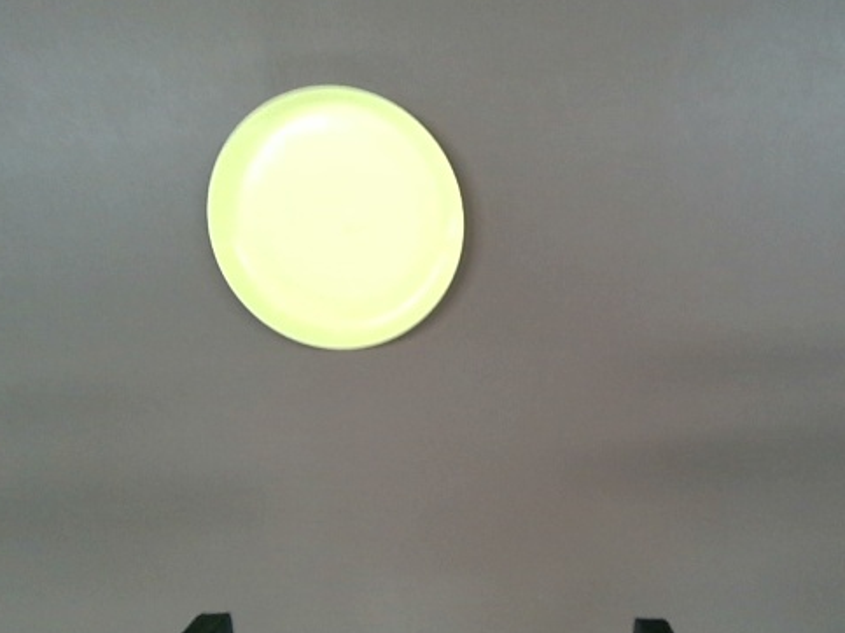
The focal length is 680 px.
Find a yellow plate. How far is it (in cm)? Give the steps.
Location: (335, 198)
Opposite edges: (335, 86), (335, 348)
Apparent size = 348 - 86 = 262 px
Real size ≈ 18.9 cm
Depth = focal length * real size / apparent size = 680 * 18.9 / 262 = 49.1 cm
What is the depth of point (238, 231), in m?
0.502
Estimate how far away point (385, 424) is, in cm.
55.2
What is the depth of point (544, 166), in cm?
50.3
